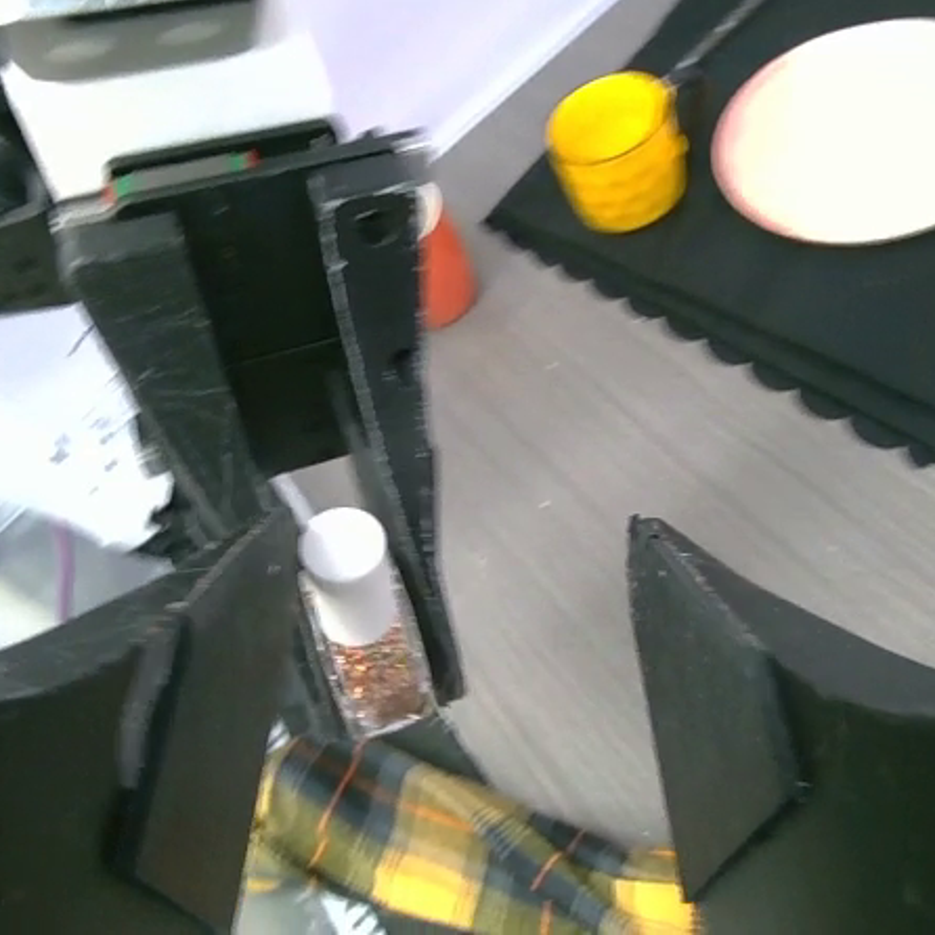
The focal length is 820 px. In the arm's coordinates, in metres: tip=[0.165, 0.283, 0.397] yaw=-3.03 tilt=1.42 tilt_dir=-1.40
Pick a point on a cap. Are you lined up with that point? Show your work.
Cap: at (346, 552)
Going straight down, the gripper lands at: (735, 789)
Offset right in the picture ≈ -0.020 m
Offset up in the picture ≈ -0.004 m
Picture right, in the arm's axes = (cos(yaw), sin(yaw)) = (cos(-3.03), sin(-3.03)) = (-0.994, -0.111)
Picture up, in the arm's axes = (-sin(yaw), cos(yaw)) = (0.111, -0.994)
Move = offset right × picture right + offset up × picture up = -0.020 × (-0.994, -0.111) + (-0.004) × (0.111, -0.994) = (0.019, 0.006) m
Target = tip + move = (0.165, 0.283) + (0.019, 0.006) = (0.184, 0.289) m
Length of the move = √(0.019² + 0.006²) = 0.01992 m
Lined up (within 0.02 m)? 0.01992 < 0.02, so yes
